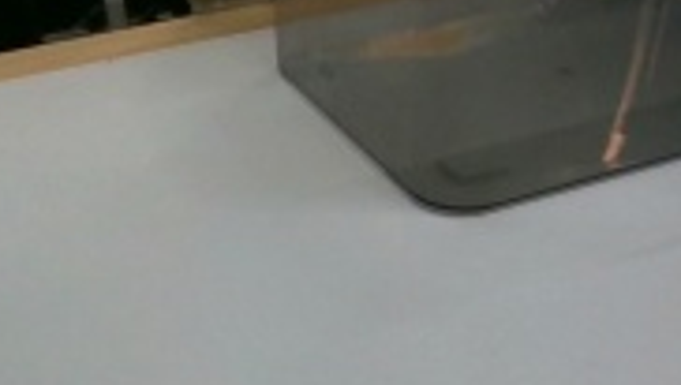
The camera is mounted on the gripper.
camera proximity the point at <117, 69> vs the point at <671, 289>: The point at <671, 289>
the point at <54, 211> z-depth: 0.296 m
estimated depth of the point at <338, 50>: 0.325 m
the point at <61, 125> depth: 0.357 m
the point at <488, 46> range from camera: 0.257 m
